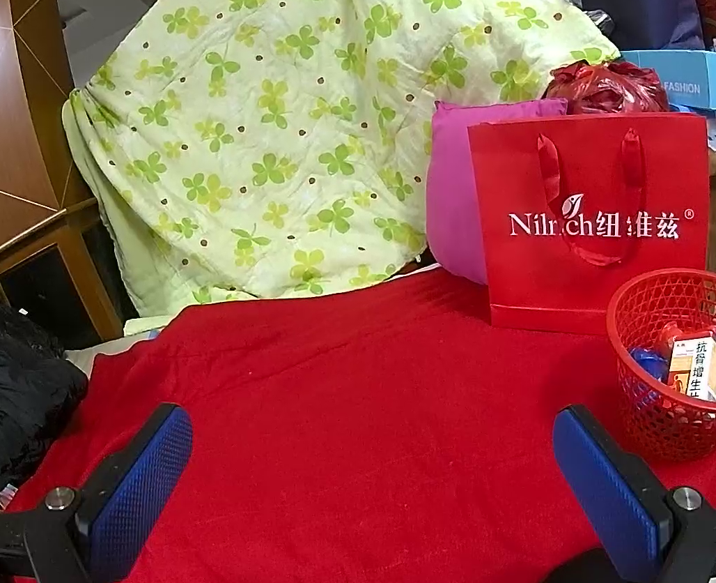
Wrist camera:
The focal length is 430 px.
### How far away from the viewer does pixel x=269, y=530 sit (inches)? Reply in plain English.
From the lens, pixel x=269, y=530 is about 18.2 inches away.

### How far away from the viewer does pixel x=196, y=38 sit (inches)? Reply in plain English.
From the lens, pixel x=196, y=38 is about 42.3 inches away.

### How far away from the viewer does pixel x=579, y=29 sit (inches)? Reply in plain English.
From the lens, pixel x=579, y=29 is about 27.2 inches away.

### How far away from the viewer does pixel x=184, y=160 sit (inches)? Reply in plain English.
From the lens, pixel x=184, y=160 is about 45.3 inches away.

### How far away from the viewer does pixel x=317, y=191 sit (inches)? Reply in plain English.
From the lens, pixel x=317, y=191 is about 48.5 inches away.

